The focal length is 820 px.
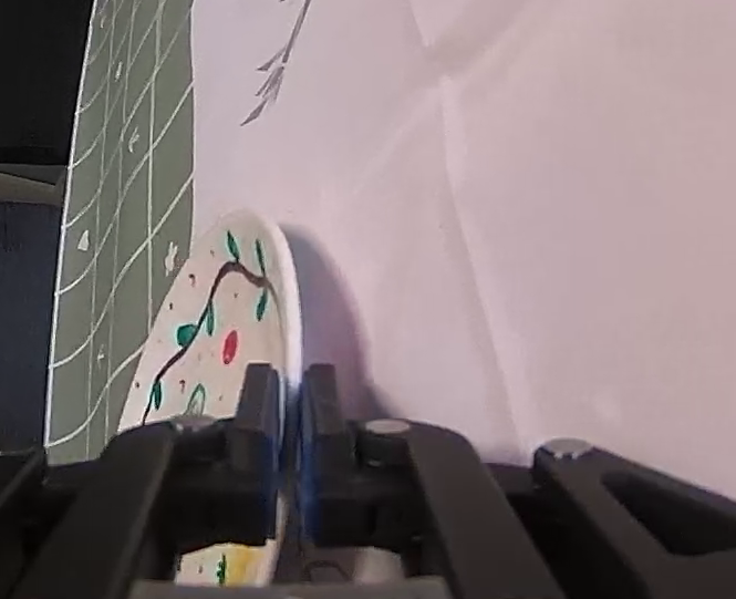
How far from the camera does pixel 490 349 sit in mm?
135

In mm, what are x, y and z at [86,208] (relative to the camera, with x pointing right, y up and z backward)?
(-163, 51, -460)

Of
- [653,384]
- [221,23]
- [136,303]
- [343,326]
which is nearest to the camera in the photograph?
[653,384]

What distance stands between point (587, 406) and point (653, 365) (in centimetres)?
1.3

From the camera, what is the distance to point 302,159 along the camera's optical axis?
0.691 feet

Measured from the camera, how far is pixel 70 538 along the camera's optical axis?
0.228ft

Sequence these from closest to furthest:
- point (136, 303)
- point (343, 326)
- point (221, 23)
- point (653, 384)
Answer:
point (653, 384) → point (343, 326) → point (221, 23) → point (136, 303)

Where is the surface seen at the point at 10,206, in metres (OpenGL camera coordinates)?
(-0.246, 0.060, -0.533)

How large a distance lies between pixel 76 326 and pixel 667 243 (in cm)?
37.3

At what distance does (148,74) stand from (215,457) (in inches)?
12.85

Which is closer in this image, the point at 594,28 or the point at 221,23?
the point at 594,28

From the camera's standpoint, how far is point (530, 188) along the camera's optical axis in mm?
132

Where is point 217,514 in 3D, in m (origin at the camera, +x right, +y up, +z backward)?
(-0.017, -0.025, -0.092)

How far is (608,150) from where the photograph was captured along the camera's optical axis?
0.386ft

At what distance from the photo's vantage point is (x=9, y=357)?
497mm

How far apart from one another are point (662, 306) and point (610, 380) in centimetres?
1.3

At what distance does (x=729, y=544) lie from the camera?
0.076 metres

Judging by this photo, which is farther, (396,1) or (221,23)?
(221,23)

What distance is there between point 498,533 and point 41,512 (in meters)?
0.046

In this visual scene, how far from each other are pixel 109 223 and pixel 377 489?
33.7 centimetres

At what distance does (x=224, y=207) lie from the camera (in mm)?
258

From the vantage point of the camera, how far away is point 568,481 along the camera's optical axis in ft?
0.276

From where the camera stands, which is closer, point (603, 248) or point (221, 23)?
point (603, 248)
